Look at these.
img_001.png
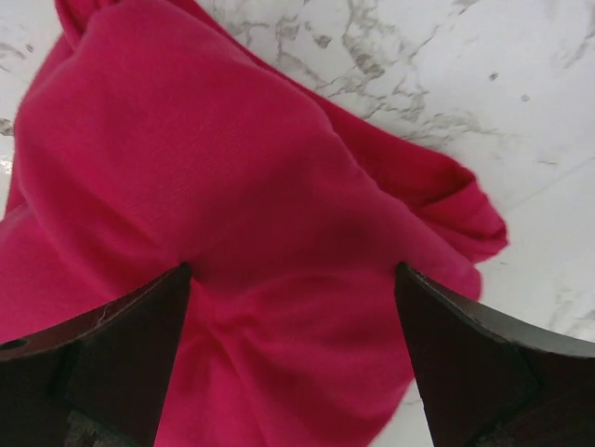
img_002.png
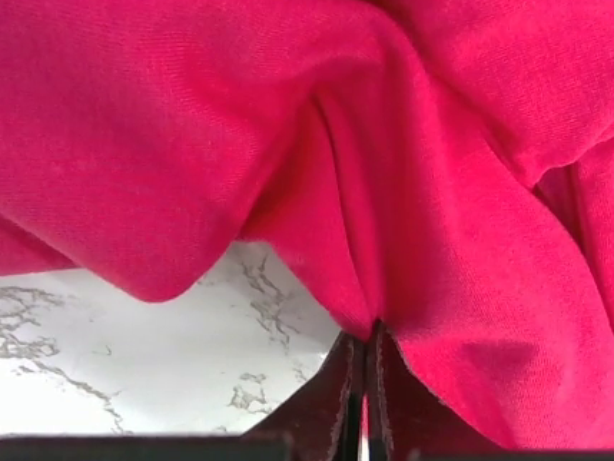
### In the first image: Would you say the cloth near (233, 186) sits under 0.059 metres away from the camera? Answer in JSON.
{"answer": false}

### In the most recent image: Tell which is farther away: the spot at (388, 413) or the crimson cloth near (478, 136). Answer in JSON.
{"answer": "crimson cloth near (478, 136)"}

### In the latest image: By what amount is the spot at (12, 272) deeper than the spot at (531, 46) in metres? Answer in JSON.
{"answer_m": 0.025}

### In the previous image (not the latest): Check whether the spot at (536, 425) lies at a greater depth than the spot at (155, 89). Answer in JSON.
{"answer": false}

